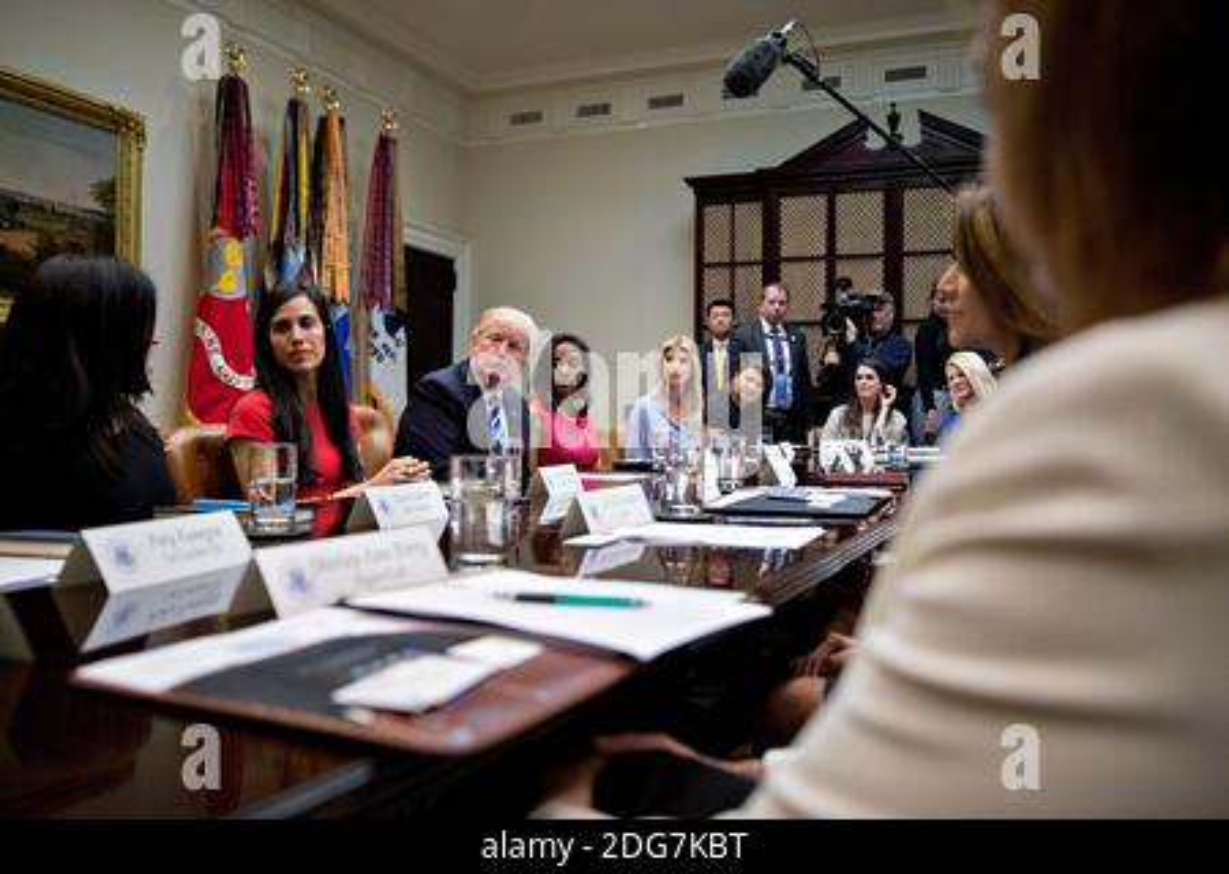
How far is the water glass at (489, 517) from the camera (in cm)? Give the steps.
Edges: (485, 454), (485, 566)
Physical size across the view ≈ 13.7 cm
Size in pixels = 566 - 454 = 112 px
Focal length ≈ 990 px
Depth = focal length · physical size / size in pixels = 990 · 13.7 / 112 = 121.1 cm
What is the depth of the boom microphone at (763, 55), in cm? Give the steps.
Edges: (792, 21), (727, 97)
Physical size across the view ≈ 24.9 cm
Size in pixels = √((792 - 727)² + (97 - 21)²) = 100 px
Depth = focal length · physical size / size in pixels = 990 · 24.9 / 100 = 246.5 cm
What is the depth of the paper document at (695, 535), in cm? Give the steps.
Edges: (576, 536), (816, 541)
Physical size across the view ≈ 34.5 cm
Size in pixels = √((816 - 576)² + (541 - 536)²) = 240 px
Depth = focal length · physical size / size in pixels = 990 · 34.5 / 240 = 142.3 cm
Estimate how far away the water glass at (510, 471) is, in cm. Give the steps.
Edges: (505, 440), (516, 502)
Physical size across the view ≈ 8.8 cm
Size in pixels = √((516 - 505)² + (502 - 440)²) = 63 px
Depth = focal length · physical size / size in pixels = 990 · 8.8 / 63 = 138.3 cm
